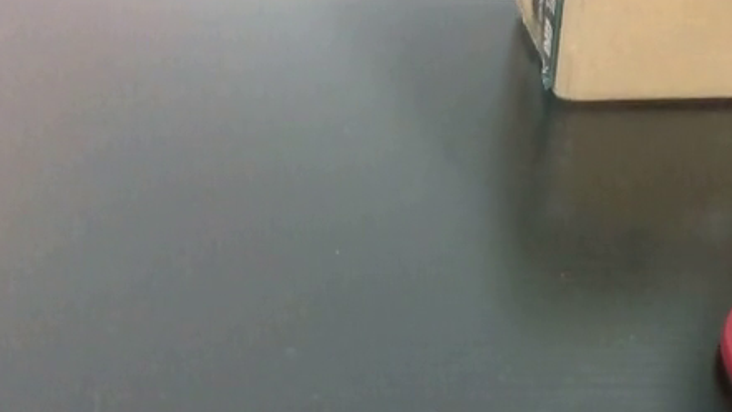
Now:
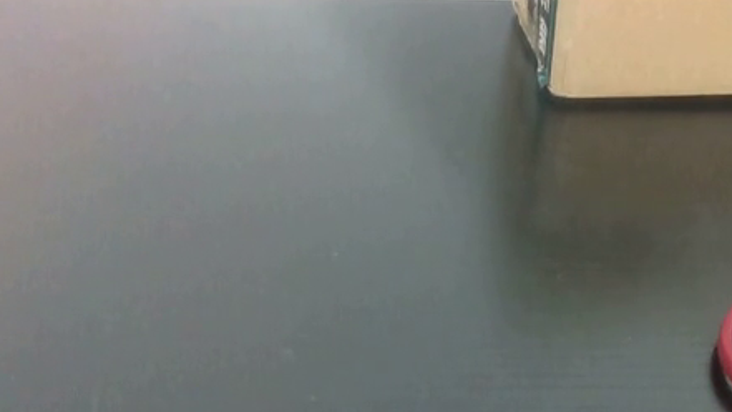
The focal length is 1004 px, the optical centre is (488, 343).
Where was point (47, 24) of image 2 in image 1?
[51, 22]
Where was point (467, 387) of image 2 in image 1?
[470, 386]
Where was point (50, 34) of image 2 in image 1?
[54, 32]
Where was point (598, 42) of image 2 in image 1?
[602, 41]
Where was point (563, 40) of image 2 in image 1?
[568, 43]
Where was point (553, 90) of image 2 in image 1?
[558, 92]
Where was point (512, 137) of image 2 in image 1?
[515, 136]
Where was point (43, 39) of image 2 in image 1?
[48, 37]
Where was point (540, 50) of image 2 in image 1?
[545, 51]
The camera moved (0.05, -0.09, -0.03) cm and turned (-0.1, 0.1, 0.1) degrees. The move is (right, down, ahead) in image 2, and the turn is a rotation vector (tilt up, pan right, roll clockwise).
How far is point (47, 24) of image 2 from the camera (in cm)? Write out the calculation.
Match in image 1: (51, 22)
Lens distortion: small
With the camera's turn undone = (51, 22) rotated by (0.1, -0.1, -0.1) degrees = (48, 21)
Parallax in y = 21 - 24 = -3 px, too small to triangulate
Depth by eye ~ 48.7 cm
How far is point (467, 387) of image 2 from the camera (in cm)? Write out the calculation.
Match in image 1: (470, 386)
Lens distortion: small
With the camera's turn undone = (470, 386) rotated by (0.1, -0.1, -0.1) degrees = (468, 384)
Parallax in y = 384 - 387 = -3 px, too small to triangulate
Depth by eye ~ 32.0 cm
